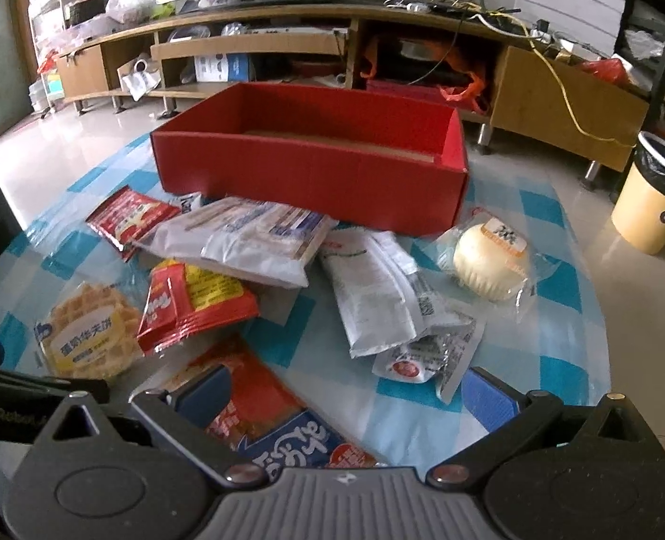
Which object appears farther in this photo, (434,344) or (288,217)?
(288,217)

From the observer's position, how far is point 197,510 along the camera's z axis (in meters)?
0.04

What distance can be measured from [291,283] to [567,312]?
0.738 ft

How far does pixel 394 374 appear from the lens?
0.20 metres

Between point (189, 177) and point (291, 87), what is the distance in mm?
187

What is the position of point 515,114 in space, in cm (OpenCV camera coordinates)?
(47.3, -41.6, 77.6)

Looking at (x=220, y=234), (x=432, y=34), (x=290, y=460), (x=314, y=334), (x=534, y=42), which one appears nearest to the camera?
(x=290, y=460)

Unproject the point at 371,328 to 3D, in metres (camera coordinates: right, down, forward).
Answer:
(0.021, 0.032, 0.191)

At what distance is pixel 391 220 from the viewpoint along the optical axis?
28.7 centimetres

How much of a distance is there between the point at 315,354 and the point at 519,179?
0.33m

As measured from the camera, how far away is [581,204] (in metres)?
0.83

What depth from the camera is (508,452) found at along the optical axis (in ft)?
0.19

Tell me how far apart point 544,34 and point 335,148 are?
961mm

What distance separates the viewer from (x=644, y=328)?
53.2cm

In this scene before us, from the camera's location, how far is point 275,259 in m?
0.18

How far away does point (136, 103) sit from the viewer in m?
1.32

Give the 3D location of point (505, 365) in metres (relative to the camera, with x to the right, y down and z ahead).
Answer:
(0.117, 0.064, 0.212)

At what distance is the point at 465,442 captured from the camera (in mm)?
179

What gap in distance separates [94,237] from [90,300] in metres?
0.12

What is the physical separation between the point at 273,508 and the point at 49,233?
1.315 feet

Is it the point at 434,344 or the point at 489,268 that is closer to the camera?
the point at 434,344

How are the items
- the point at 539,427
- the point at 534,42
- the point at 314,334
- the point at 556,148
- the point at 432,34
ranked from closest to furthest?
the point at 539,427 → the point at 314,334 → the point at 534,42 → the point at 432,34 → the point at 556,148

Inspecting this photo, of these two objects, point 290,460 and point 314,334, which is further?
point 314,334
